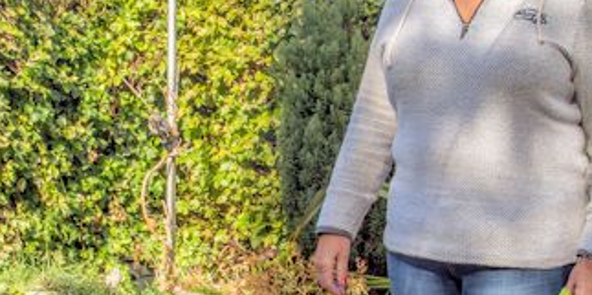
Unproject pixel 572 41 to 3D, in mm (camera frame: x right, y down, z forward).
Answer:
(583, -225, 2325)

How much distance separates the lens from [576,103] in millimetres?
2385

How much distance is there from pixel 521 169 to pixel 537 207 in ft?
0.29

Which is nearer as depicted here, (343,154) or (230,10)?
(343,154)

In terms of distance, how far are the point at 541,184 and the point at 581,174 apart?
10cm

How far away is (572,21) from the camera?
233 centimetres

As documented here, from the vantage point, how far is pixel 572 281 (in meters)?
2.29

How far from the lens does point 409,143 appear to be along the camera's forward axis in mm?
2460

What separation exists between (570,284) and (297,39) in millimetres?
3976

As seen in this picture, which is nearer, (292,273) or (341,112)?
(292,273)

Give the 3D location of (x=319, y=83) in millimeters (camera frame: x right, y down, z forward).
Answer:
(126, -355, 5861)

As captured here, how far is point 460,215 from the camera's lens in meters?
2.36

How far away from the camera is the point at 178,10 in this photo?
6.72m

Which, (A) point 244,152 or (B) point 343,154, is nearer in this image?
(B) point 343,154

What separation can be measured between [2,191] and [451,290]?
3.92 metres

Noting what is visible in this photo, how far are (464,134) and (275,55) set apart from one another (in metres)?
3.97

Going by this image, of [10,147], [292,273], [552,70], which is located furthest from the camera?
[10,147]

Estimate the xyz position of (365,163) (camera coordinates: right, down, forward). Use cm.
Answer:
(17, 4, 271)

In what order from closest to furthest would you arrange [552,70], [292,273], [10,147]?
[552,70]
[292,273]
[10,147]

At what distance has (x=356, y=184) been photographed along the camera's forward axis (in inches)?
106

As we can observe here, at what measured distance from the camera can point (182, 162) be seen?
21.9ft

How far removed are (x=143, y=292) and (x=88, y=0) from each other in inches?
81.6

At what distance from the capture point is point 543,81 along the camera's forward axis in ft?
7.59
